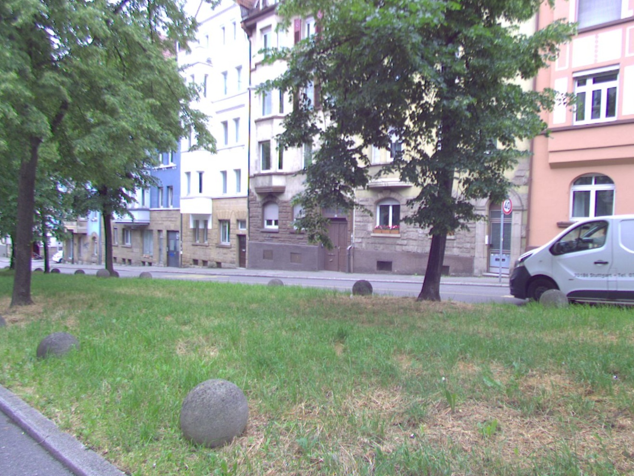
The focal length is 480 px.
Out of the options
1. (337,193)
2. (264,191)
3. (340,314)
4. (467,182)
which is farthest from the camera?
(264,191)

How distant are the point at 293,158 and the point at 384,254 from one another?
8.40 metres

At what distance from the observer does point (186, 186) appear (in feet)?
113

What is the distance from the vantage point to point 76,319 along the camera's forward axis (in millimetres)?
9374

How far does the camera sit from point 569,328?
5.93 metres

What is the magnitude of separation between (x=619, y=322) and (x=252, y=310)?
225 inches

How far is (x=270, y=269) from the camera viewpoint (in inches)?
1131

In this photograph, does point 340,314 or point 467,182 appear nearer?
point 467,182

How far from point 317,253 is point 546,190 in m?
12.5

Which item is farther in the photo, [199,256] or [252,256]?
[199,256]

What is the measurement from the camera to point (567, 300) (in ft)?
25.9

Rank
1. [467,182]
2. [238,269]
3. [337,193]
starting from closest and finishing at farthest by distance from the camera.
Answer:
[467,182], [337,193], [238,269]

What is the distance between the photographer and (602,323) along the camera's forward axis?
6.11 meters

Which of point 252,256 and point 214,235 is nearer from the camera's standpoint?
point 252,256

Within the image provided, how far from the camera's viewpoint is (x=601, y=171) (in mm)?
15633

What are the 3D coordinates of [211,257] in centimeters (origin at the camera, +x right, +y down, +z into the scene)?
(-726, 130, 3383)

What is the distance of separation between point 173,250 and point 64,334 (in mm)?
31194

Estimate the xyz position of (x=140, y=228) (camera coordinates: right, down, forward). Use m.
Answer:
(-14.76, -0.76, 41.84)

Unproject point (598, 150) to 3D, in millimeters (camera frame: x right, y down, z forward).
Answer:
(9478, -2881, 15515)

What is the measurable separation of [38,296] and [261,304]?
24.3 feet

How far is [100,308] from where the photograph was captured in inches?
408

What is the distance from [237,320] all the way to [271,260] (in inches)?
832

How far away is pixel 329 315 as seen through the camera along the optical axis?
25.5 feet
